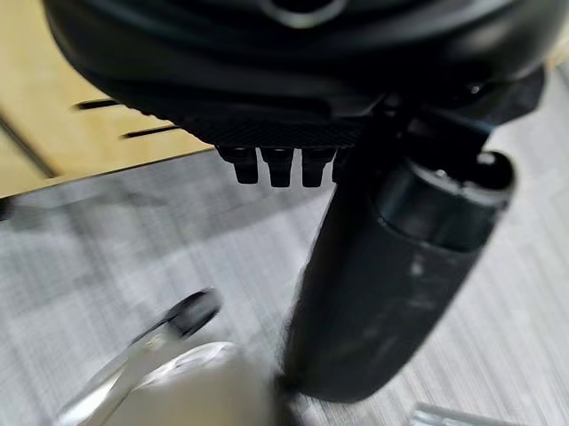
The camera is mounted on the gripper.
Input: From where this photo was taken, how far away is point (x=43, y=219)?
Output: 21.4 inches.
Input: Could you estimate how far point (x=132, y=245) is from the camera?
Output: 23.4 inches.
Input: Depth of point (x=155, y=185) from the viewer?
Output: 25.3 inches.
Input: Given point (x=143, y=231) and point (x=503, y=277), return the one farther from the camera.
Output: Point (x=503, y=277).
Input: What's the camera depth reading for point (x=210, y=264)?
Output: 25.6 inches.
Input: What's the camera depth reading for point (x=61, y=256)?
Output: 21.3 inches.
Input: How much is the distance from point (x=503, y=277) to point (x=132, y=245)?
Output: 53.0 inches.
